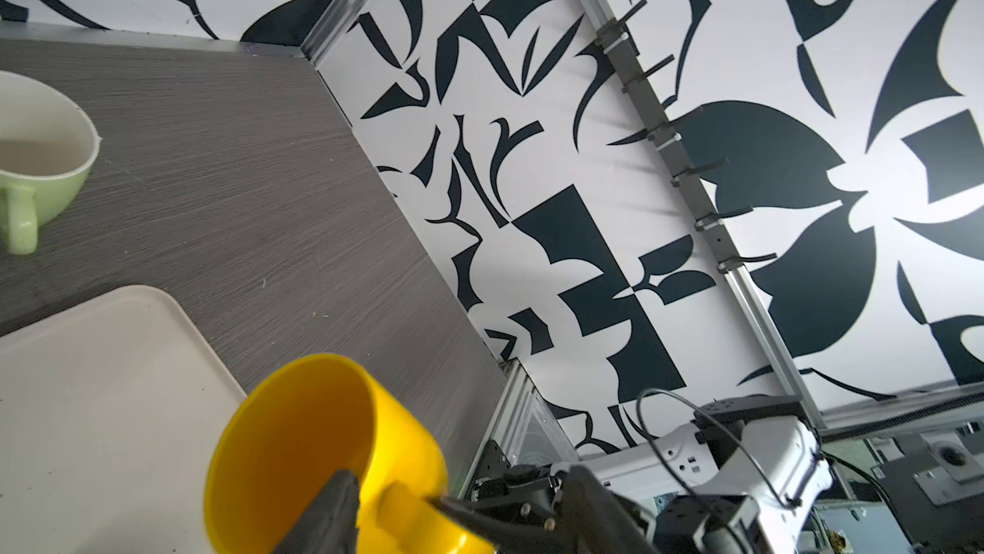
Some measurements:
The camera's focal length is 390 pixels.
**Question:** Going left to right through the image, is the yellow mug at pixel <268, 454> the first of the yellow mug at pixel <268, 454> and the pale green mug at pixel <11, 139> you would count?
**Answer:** No

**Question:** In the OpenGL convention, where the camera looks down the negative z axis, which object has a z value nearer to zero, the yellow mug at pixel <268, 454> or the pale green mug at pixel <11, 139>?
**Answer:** The yellow mug

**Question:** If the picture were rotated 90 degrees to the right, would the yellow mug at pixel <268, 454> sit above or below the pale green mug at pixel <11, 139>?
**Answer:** Below

